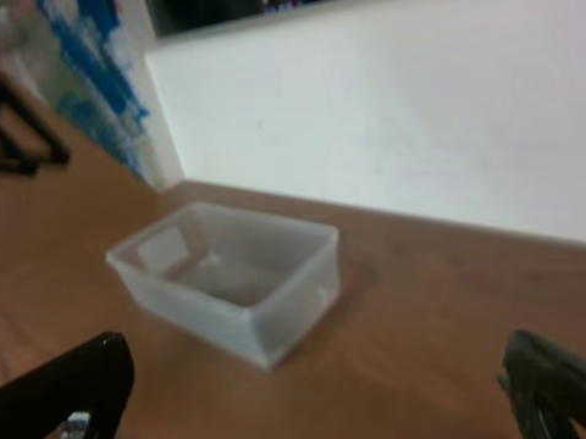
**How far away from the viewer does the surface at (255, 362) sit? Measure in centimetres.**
Around 47.6 cm

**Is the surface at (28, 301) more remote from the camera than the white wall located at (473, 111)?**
Yes

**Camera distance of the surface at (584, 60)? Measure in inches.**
Around 17.2 in

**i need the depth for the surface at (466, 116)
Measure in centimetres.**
Around 55.1 cm

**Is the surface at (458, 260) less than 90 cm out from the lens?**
Yes

